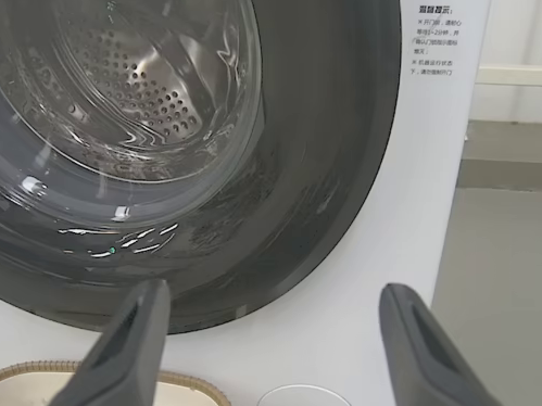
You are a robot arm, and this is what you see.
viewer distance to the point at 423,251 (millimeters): 447
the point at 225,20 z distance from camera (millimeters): 418
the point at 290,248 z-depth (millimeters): 410
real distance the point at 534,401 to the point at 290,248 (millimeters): 468
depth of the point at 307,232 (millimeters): 400
